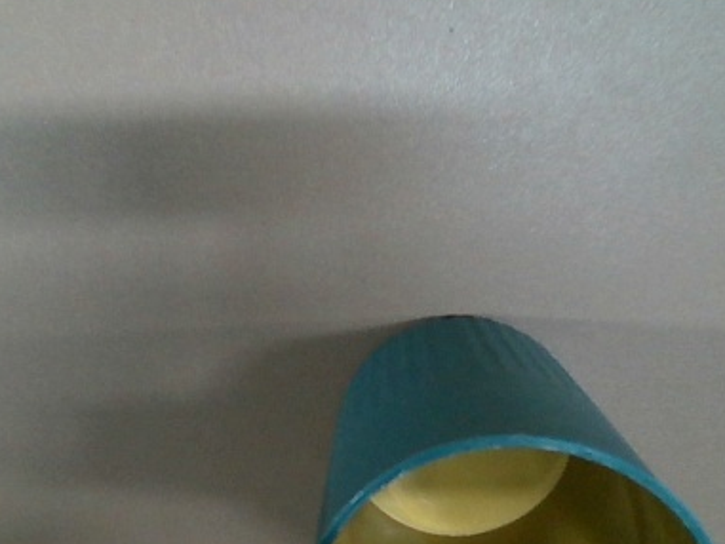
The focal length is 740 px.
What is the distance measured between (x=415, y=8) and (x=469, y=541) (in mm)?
156

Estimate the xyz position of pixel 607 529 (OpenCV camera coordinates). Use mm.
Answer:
(64, 67, 192)

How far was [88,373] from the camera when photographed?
0.716ft

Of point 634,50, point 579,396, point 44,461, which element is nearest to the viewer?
point 579,396

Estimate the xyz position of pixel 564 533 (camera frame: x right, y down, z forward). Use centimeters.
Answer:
(5.7, 7.5, 20.9)

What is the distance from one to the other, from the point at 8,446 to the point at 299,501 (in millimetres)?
93

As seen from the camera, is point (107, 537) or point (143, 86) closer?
point (143, 86)

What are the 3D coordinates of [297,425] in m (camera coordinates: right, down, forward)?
(-0.020, 0.047, 0.221)

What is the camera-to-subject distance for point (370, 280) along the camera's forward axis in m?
0.212

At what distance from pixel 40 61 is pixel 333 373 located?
120 millimetres

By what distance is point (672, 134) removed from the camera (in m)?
0.204

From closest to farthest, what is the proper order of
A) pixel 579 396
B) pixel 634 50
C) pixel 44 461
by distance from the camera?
1. pixel 579 396
2. pixel 634 50
3. pixel 44 461

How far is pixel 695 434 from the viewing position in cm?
22.1

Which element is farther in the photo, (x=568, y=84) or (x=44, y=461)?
(x=44, y=461)

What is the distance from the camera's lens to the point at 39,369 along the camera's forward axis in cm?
21.8

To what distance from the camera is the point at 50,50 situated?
200 mm

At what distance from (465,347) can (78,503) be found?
0.444ft

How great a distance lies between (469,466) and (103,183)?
13.7 cm

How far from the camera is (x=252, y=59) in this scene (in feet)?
0.656

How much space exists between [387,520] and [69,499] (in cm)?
10.1

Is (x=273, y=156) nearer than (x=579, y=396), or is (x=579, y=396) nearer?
(x=579, y=396)

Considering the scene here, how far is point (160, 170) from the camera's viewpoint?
206mm

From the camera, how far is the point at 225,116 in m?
0.203
